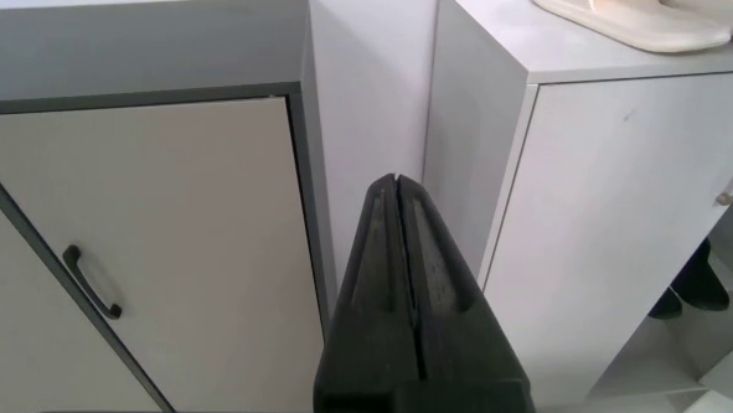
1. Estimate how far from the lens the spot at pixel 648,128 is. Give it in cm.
Looks like 28.1 centimetres.
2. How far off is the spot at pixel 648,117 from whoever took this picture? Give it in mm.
275 millimetres from the camera.
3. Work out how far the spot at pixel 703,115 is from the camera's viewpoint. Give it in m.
Around 0.278 metres.
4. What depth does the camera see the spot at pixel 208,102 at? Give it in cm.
I'd say 25.0 centimetres.
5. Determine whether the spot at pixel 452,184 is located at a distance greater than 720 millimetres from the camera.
No.
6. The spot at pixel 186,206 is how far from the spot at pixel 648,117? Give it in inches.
Around 12.8 inches, point to point.
